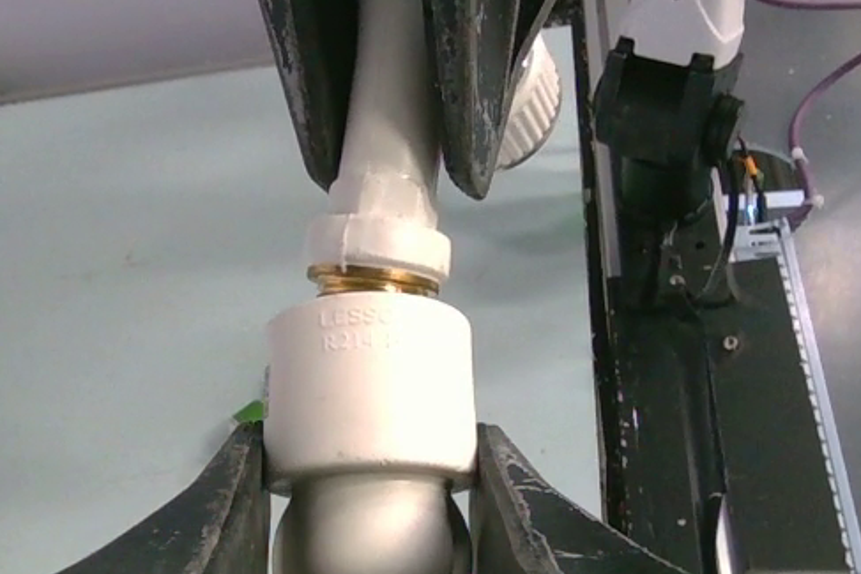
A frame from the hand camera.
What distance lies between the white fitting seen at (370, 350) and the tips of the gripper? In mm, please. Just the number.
35
